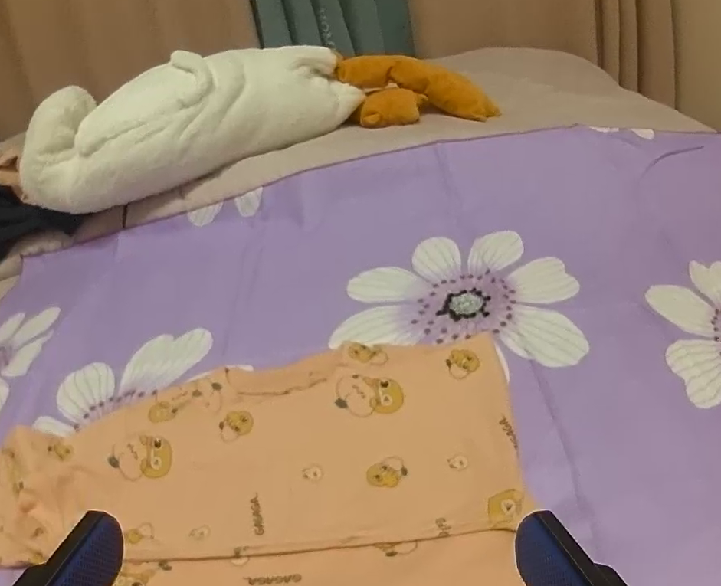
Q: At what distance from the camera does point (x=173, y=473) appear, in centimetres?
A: 29.6 centimetres
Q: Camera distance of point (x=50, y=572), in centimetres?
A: 6.5 centimetres
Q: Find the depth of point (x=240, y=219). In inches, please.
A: 24.8 inches
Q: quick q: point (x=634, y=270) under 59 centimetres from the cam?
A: yes
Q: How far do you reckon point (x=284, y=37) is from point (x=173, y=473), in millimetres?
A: 1242 millimetres
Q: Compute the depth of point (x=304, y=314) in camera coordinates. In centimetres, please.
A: 45.1 centimetres
